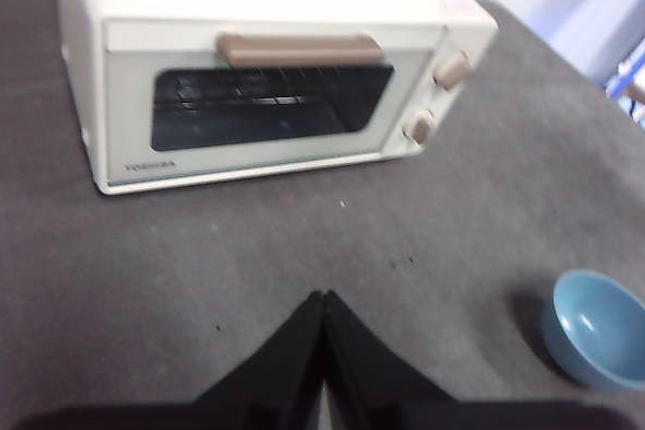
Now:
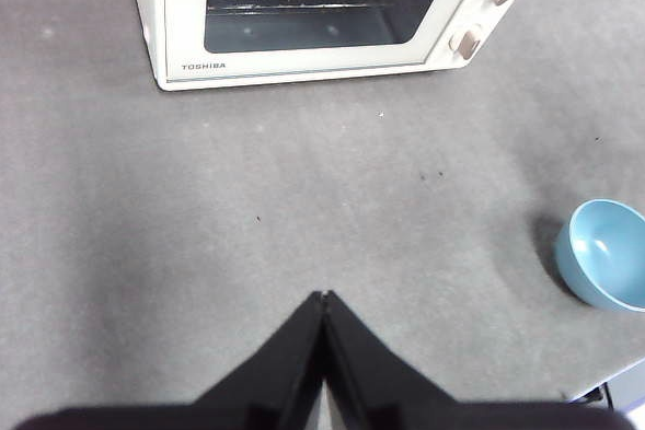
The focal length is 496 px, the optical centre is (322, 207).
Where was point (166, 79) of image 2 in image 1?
[108, 181]
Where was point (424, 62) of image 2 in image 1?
[380, 150]
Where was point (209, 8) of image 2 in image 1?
[156, 105]
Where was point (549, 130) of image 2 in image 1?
[508, 209]
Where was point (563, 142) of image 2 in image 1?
[524, 219]
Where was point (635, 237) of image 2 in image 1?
[618, 310]
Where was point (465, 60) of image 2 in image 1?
[420, 145]
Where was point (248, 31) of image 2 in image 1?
[196, 129]
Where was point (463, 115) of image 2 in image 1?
[424, 199]
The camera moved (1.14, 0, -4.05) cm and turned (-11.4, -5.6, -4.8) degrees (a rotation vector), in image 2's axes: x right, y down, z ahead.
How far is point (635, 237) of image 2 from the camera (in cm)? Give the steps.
Same point in image 1: (618, 310)
Lens distortion: small
Without the rotation = (618, 310) rotated by (11.4, 5.6, 4.8) degrees = (673, 240)
Shift in x = 673 - 635 = 38 px
Pixels from centre = 673 - 322 = 351 px
Depth = (focal length * move right - pixels from centre * move ahead) / shift = (496 * 1.14 - 351 * (-4.05)) / 38 = (565.44 - (-1421.55)) / 38 = 1986.99 / 38 = 52.3 cm
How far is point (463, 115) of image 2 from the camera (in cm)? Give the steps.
Same point in image 1: (424, 199)
Lens distortion: small
Without the rotation = (424, 199) rotated by (11.4, 5.6, 4.8) degrees = (483, 108)
Shift in x = 483 - 463 = 20 px
Pixels from centre = 483 - 322 = 161 px
Depth = (focal length * move right - pixels from centre * move ahead) / shift = (496 * 1.14 - 161 * (-4.05)) / 20 = (565.44 - (-652.05)) / 20 = 1217.49 / 20 = 60.9 cm
